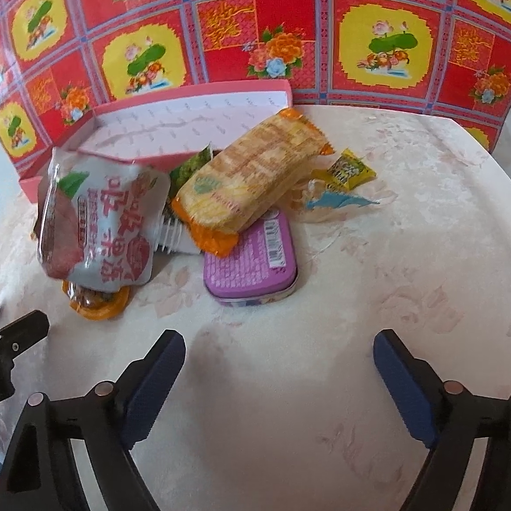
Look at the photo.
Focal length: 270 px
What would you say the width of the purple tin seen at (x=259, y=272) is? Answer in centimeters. 4.6 centimeters.
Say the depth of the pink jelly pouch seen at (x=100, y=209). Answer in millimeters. 109 millimeters.
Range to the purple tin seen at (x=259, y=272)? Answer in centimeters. 12.6 centimeters.
